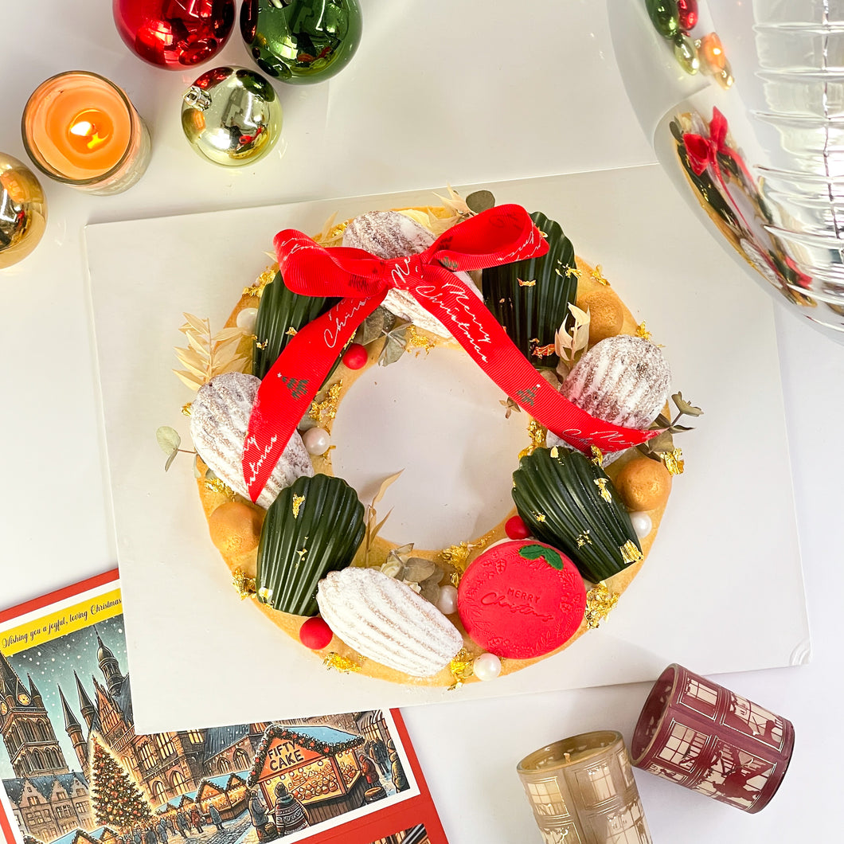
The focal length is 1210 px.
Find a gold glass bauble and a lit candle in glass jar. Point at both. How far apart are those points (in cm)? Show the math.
Gold glass bauble: at (231, 116), depth ≈ 59.2 cm
Lit candle in glass jar: at (86, 132), depth ≈ 59.8 cm
Difference across the image ≈ 7.3 cm
Depth difference = 59.8 - 59.2 = 0.6 cm
Distance = sqrt(difference across the image^2 + depth difference^2) = sqrt(7.3^2 + 0.6^2) = 7.3 cm
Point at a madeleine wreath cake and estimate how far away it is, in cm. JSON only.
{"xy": [537, 381], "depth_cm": 54.8}
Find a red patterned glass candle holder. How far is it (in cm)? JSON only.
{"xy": [712, 740], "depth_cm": 57.1}
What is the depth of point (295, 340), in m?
0.563
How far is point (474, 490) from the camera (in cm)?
60.9
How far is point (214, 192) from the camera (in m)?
0.627
